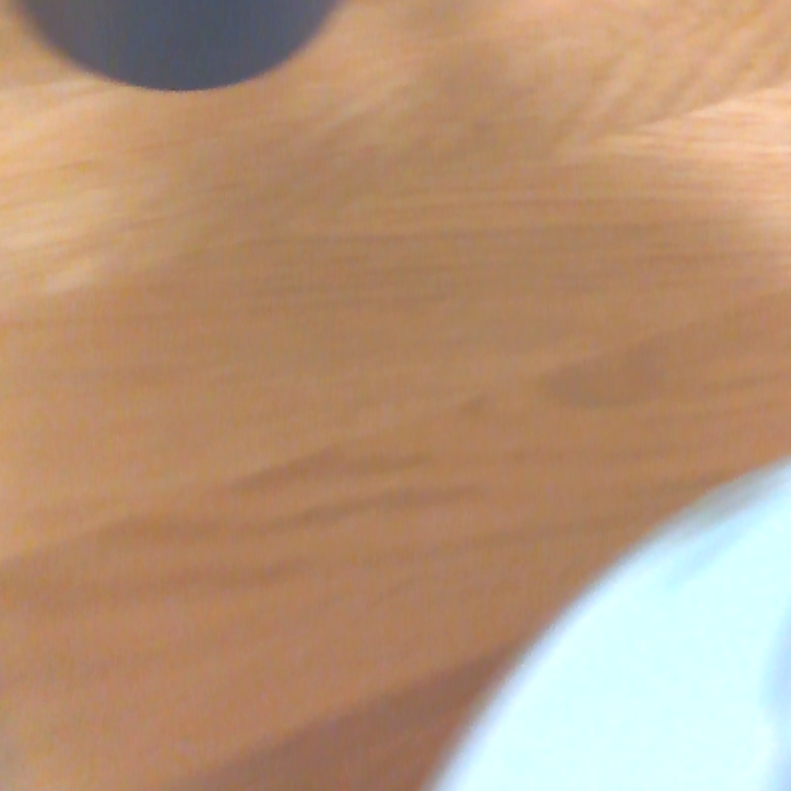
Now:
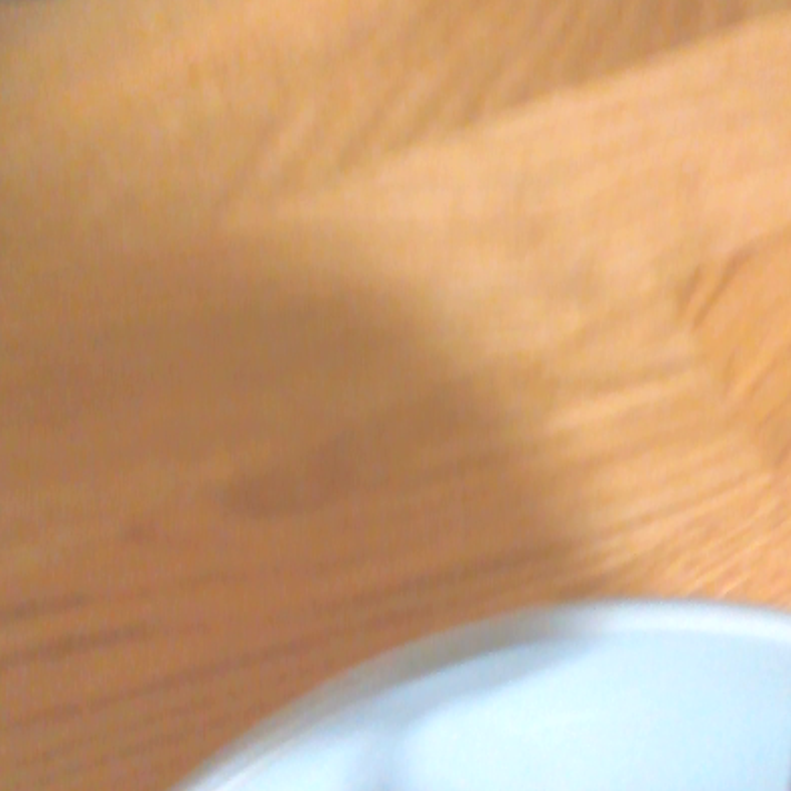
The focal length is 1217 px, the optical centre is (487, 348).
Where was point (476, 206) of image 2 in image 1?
[780, 151]
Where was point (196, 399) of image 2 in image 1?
[532, 295]
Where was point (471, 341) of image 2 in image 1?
[772, 267]
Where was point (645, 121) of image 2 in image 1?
out of view
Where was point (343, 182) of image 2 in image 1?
[663, 122]
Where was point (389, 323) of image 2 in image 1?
[699, 245]
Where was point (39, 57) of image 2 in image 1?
[417, 4]
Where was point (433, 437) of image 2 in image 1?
[735, 347]
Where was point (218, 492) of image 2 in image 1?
[548, 373]
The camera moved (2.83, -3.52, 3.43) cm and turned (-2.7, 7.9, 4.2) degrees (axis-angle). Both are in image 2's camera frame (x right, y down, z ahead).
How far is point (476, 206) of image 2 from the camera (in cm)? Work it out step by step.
Match in image 1: (780, 151)
Lens distortion: small
Without the rotation = (780, 151) rotated by (2.7, -7.9, -4.2) degrees = (592, 82)
Parallax in y = 82 - 206 = -124 px
Pixels from centre = 82 - 348 = -266 px
Depth = (focal length · move down - pixels from centre · move ahead) / parallax = (1217 · (-3.52) - (-266) · 3.43) / (-124) = (-4283.84 - (-912.38)) / (-124) = -3371.46 / (-124) = 27.2 cm
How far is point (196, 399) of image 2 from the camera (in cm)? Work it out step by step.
Match in image 1: (532, 295)
Lens distortion: small
Without the rotation = (532, 295) rotated by (2.7, -7.9, -4.2) degrees = (358, 240)
Parallax in x = 358 - 196 = 162 px
Pixels from centre = 358 - 487 = -129 px
Depth = (focal length · move right - pixels from centre · move ahead) / parallax = (1217 · 2.83 - (-129) · 3.43) / 162 = (3444.11 - (-442.47)) / 162 = 3886.58 / 162 = 24.0 cm
